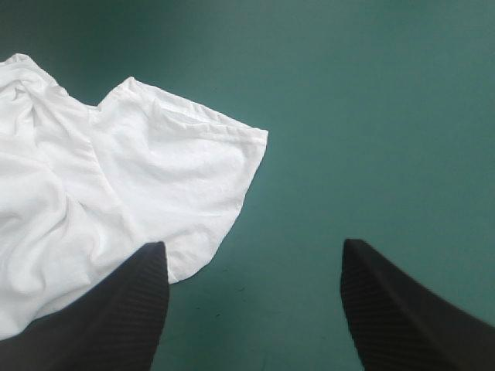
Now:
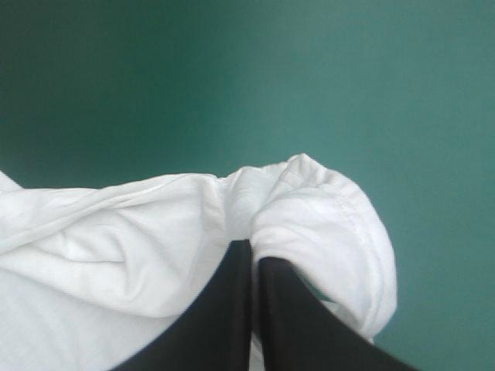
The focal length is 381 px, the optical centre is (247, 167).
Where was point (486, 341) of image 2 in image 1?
[329, 120]
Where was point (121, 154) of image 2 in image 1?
[109, 11]
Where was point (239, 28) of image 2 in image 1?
out of view
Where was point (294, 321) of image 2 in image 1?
on the gripper
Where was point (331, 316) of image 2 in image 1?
on the gripper
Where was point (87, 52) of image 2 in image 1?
out of view
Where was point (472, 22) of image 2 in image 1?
out of view
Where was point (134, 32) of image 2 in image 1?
out of view
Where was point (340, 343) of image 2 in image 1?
on the gripper
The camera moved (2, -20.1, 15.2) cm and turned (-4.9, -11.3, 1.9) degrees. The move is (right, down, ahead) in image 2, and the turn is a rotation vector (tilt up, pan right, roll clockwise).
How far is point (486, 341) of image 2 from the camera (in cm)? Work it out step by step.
Match in image 1: (329, 120)
Lens distortion: small
Corrected for the turn = (329, 120) rotated by (4.9, 11.3, -1.9) degrees = (412, 78)
Disparity in y = 78 - 341 = -263 px
Pixels from centre = 78 - 167 = -89 px
Depth = (focal length * move down - pixels from centre * move ahead) / disparity = (381 * (-20.1) - (-89) * 15.2) / (-263) = (-7658.1 - (-1352.8)) / (-263) = -6305.3 / (-263) = 24.0 cm
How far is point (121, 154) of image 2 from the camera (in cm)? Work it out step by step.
Match in image 1: (109, 11)
Lens distortion: small
Corrected for the turn = (109, 11) rotated by (4.9, 11.3, -1.9) degrees = (180, -16)
Disparity in y = -16 - 154 = -170 px
Pixels from centre = -16 - 167 = -183 px
Depth = (focal length * move down - pixels from centre * move ahead) / disparity = (381 * (-20.1) - (-183) * 15.2) / (-170) = (-7658.1 - (-2781.6)) / (-170) = -4876.5 / (-170) = 28.7 cm
